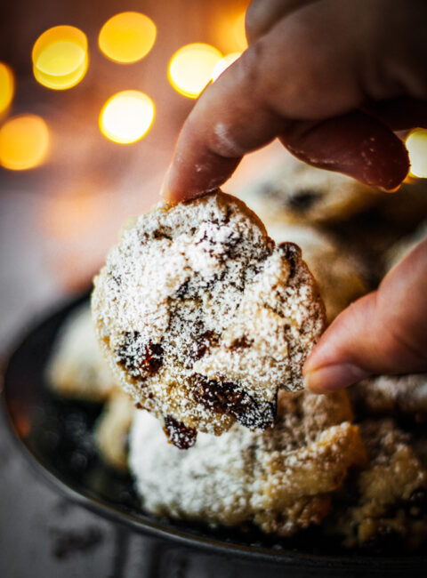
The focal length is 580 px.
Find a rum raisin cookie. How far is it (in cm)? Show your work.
Location: (206, 317)
Edge pixels: (173, 206), (238, 421)
Apparent span = sqrt((238 - 173)^2 + (421 - 206)^2) = 225 px
Actual span: about 5.4 cm
Distance = focal length * actual span / apparent span = 580 * 5.4 / 225 = 13.9 cm
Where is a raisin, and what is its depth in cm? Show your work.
Location: (234, 403)
Edge pixels: (196, 386), (273, 420)
Apparent span = sqrt((273 - 196)^2 + (420 - 386)^2) = 84 px
Actual span: about 2.0 cm
Distance = focal length * actual span / apparent span = 580 * 2.0 / 84 = 13.8 cm
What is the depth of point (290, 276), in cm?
13.8
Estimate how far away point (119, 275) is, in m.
0.144
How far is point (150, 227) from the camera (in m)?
0.144
